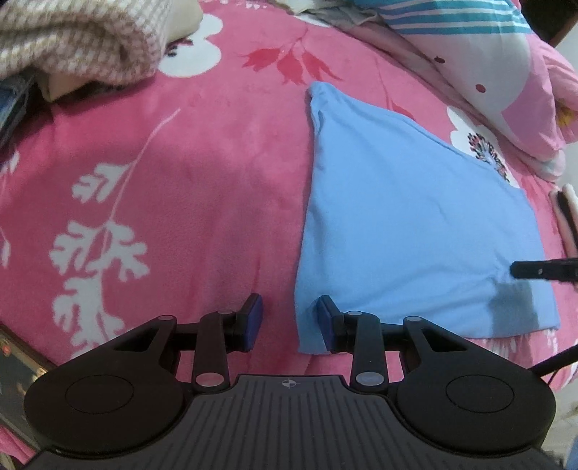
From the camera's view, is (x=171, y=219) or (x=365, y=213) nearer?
(x=171, y=219)

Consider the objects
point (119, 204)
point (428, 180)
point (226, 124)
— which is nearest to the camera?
point (119, 204)

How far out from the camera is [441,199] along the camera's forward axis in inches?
9.84

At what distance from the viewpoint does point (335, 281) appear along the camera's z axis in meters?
0.171

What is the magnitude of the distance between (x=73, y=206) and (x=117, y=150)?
5.3 cm

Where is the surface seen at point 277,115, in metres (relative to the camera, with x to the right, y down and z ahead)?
(-0.011, -0.109, 0.226)

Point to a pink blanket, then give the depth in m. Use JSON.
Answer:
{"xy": [151, 152], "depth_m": 0.170}

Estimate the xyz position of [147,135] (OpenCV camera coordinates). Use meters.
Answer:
(-0.107, -0.077, 0.174)

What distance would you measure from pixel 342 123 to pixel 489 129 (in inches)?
16.23

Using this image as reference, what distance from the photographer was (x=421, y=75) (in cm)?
38.4

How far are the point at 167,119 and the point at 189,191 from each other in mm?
74

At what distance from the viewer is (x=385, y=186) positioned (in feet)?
0.741

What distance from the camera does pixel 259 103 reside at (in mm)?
227

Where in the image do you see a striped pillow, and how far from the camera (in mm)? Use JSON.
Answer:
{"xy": [480, 54], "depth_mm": 273}

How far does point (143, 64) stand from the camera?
6.55 inches

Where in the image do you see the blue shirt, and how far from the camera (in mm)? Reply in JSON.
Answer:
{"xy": [408, 224], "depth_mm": 218}

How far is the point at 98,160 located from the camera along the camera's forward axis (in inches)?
6.00

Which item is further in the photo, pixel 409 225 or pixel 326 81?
pixel 326 81

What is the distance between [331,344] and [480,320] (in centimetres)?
20.5

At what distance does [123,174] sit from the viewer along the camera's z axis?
156 millimetres
